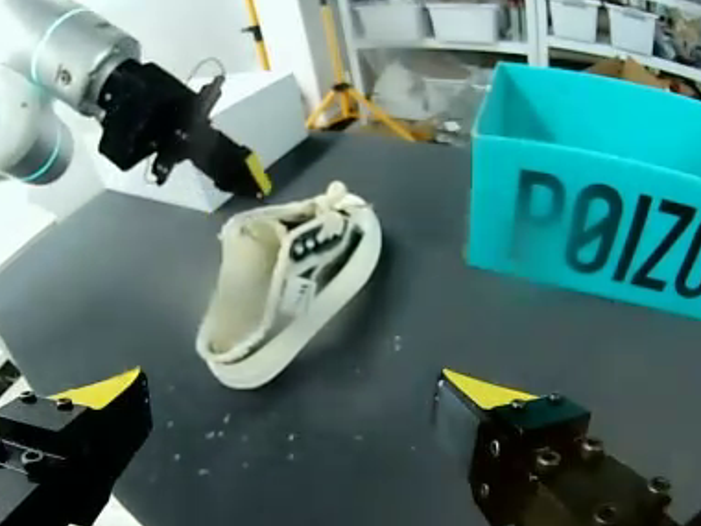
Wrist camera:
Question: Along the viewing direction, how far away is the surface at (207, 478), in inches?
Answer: Roughly 10.6 inches

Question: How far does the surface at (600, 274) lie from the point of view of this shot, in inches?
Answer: Roughly 13.4 inches

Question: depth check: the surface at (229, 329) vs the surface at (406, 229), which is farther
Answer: The surface at (406, 229)

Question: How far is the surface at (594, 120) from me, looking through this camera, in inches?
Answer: Roughly 18.8 inches

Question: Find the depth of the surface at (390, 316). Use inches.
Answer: Roughly 15.2 inches

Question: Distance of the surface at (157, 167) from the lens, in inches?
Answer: Roughly 13.6 inches

